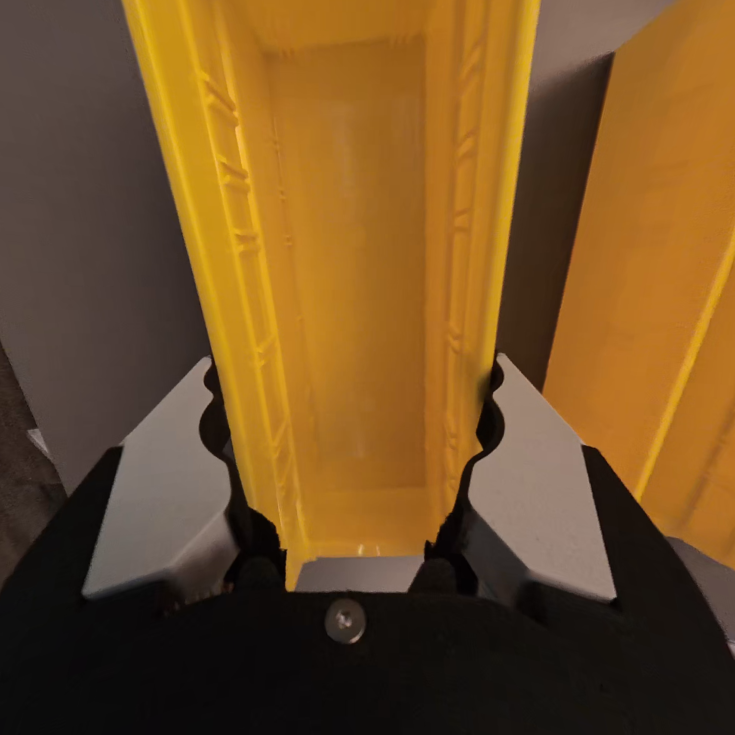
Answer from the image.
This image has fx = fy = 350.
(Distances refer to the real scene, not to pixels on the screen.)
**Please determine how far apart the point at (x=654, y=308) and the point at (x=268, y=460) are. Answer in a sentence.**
A string stretched from the point at (x=654, y=308) to the point at (x=268, y=460) would measure 18.1 cm.

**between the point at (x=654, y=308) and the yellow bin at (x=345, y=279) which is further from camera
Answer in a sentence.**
In this photo, of the point at (x=654, y=308) and the yellow bin at (x=345, y=279), the more distant one is the yellow bin at (x=345, y=279).

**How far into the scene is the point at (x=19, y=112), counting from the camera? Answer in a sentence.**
From the lens, the point at (x=19, y=112) is about 17.2 cm away.

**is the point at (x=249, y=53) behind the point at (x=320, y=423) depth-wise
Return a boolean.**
false

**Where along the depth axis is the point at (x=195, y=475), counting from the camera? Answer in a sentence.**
The z-distance from the camera to the point at (x=195, y=475) is 7.6 cm.

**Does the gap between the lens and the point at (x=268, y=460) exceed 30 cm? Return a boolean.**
false

